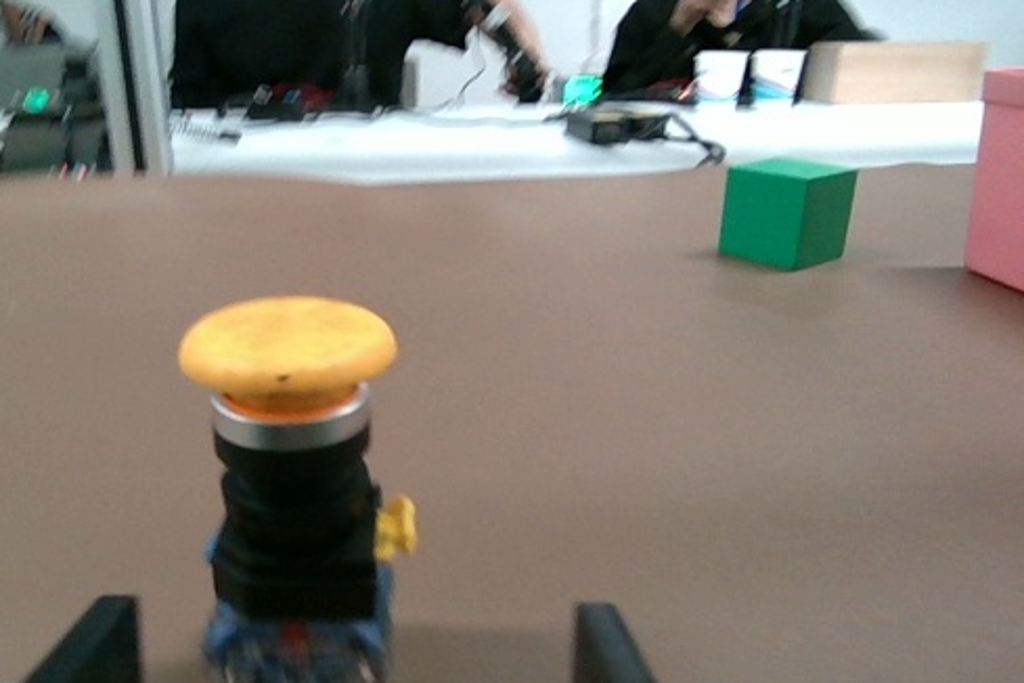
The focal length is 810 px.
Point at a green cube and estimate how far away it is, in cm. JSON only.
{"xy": [786, 204], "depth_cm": 42.3}
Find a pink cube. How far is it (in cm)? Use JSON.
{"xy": [1018, 244], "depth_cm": 38.8}
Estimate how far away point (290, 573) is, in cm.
14.4
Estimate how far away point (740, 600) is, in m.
0.190
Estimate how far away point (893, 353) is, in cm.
32.7
